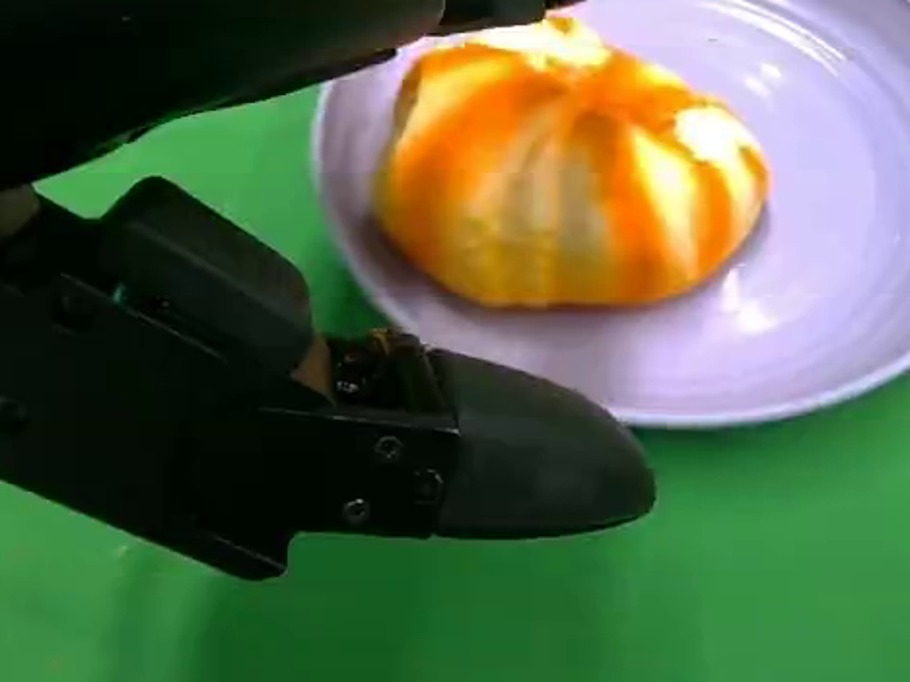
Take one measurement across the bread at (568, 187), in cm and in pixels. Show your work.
True size ≈ 9.9 cm
Edges: (400, 90), (714, 271)
Size in pixels = √((714 − 400)² + (271 − 90)²) = 362 px
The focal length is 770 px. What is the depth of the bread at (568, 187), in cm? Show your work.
Distance from the camera = focal length × true size / size in pixels = 770 × 9.9 / 362 = 21.1 cm
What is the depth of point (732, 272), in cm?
21.5
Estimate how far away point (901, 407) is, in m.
0.19
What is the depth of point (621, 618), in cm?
16.9
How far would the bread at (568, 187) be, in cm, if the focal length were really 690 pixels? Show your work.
Distance from the camera = focal length × true size / size in pixels = 690 × 9.9 / 362 = 18.9 cm
